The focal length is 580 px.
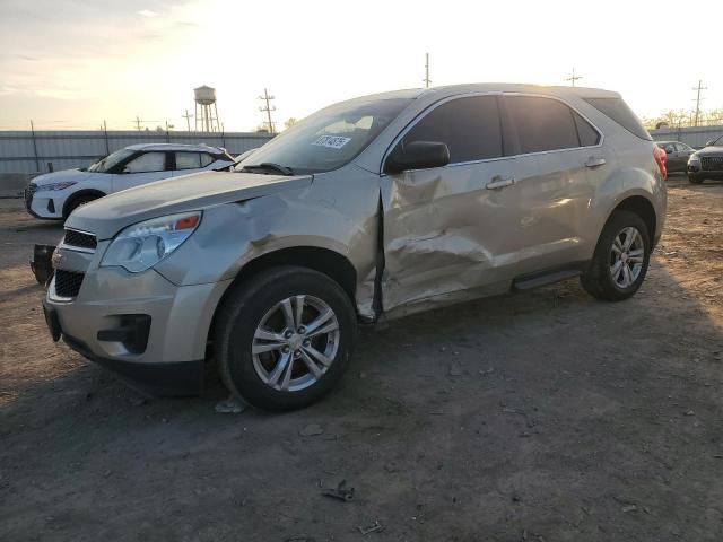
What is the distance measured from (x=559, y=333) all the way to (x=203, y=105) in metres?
53.8

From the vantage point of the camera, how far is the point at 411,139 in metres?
3.74

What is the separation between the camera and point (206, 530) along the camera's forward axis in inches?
90.7

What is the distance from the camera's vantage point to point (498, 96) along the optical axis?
423cm

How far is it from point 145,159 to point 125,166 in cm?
38

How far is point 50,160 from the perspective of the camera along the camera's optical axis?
26.2 m

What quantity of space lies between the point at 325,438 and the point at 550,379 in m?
1.50

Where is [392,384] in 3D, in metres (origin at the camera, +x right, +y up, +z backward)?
(0.19, -0.71, -3.62)

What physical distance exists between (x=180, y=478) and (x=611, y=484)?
194 centimetres

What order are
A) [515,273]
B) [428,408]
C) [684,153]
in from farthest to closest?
1. [684,153]
2. [515,273]
3. [428,408]

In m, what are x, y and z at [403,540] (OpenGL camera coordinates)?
(0.16, -1.03, -2.21)

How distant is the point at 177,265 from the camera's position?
2.85 meters

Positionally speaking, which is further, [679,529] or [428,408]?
[428,408]

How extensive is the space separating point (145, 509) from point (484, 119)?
3.23m

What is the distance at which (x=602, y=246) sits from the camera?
4.85 metres

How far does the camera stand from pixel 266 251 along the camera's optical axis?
307 centimetres

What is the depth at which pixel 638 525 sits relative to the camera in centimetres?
226

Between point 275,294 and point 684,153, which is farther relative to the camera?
point 684,153

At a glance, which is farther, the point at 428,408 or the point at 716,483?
the point at 428,408

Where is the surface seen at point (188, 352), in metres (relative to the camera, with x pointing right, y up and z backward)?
(-0.88, -0.42, -2.94)

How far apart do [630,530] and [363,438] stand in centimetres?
128

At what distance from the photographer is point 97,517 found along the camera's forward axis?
2.41m

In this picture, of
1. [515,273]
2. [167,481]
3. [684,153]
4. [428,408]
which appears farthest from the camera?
[684,153]
